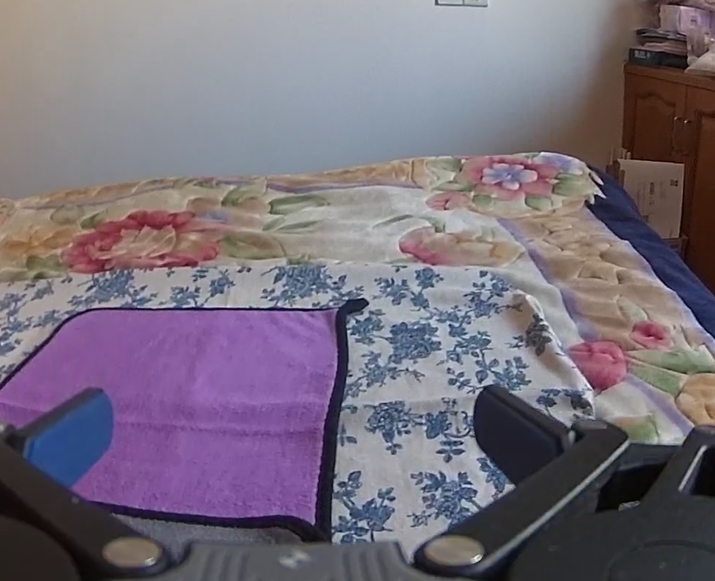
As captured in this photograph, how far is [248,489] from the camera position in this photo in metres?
0.292

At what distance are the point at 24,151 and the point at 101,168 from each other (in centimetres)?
31.1

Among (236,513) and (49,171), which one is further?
(49,171)

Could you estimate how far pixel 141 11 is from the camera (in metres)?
1.425

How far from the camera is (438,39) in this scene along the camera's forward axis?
1.505 m

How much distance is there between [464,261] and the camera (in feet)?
2.108

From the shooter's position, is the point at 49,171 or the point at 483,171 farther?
the point at 49,171

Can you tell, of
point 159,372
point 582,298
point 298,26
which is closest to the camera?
point 159,372

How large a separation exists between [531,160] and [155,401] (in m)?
0.809

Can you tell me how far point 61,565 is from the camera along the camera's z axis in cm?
4.9

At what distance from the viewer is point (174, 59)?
1.498 meters

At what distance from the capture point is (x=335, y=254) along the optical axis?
2.212 ft

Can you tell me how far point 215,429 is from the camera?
33.8 centimetres

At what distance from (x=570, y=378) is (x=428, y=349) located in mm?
118

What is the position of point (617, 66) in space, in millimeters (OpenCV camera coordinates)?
(865, -706, 1533)

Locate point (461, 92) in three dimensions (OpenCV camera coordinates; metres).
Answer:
(0.328, -0.595, 1.577)

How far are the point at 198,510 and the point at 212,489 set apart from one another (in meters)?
0.019

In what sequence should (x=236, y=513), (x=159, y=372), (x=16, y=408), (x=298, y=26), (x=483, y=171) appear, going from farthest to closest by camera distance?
(x=298, y=26) → (x=483, y=171) → (x=159, y=372) → (x=16, y=408) → (x=236, y=513)

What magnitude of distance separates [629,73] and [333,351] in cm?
158.1

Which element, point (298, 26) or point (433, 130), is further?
point (433, 130)

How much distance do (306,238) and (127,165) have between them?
1.179 m

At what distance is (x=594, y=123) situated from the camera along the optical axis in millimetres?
1617

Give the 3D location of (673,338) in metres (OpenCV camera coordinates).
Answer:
(0.315, 0.050, 0.478)
